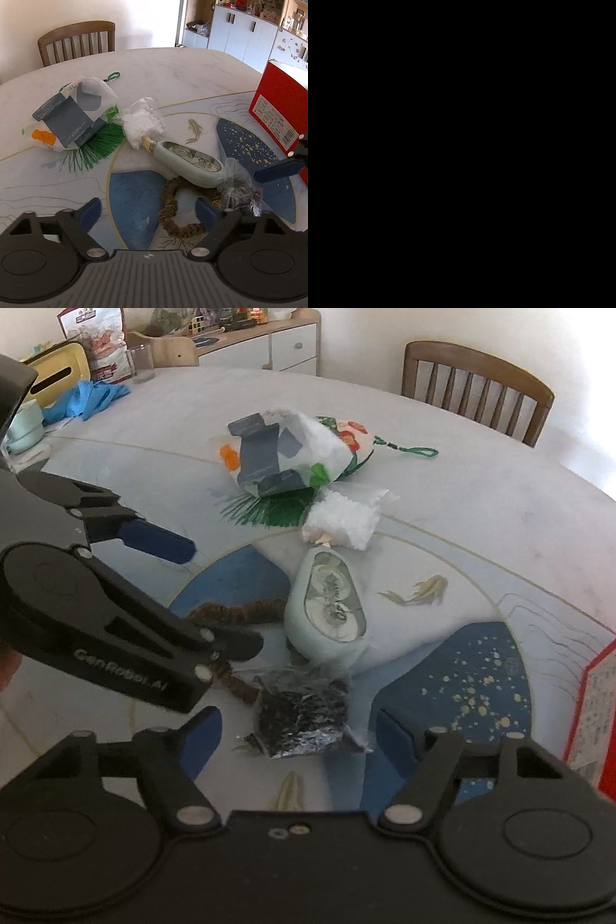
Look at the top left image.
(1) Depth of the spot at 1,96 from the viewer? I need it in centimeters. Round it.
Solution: 29 cm.
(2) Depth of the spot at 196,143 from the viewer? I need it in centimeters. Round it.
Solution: 23 cm.
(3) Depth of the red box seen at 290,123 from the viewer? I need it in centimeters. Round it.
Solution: 21 cm.
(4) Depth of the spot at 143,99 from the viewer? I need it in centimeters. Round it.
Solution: 23 cm.
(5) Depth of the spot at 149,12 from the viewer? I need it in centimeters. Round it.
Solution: 91 cm.
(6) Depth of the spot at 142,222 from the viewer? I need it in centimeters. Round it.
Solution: 16 cm.
